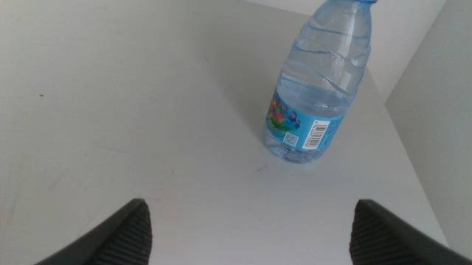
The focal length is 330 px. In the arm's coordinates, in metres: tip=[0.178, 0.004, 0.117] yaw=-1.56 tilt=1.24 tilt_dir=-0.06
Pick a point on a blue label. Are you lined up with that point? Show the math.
Blue label: pixel (304, 128)
Where the gripper would land if it went straight down: below the picture
Error right in the picture ≈ 0.063 m
Error up in the picture ≈ 0.141 m
Picture right, in the arm's axes = (cos(yaw), sin(yaw)) = (cos(-1.56), sin(-1.56)) = (0.011, -1.000)
Picture up, in the arm's axes = (-sin(yaw), cos(yaw)) = (1.000, 0.011)
Move = error right × picture right + error up × picture up = 0.063 × (0.011, -1.000) + 0.141 × (1.000, 0.011) = (0.142, -0.061) m
Target = tip + move = (0.178, 0.004) + (0.142, -0.061) = (0.320, -0.057) m
Length of the move = √(0.142² + (-0.061)²) = 0.155 m
Lined up (within 0.02 m)? 0.155 ≥ 0.02, so no
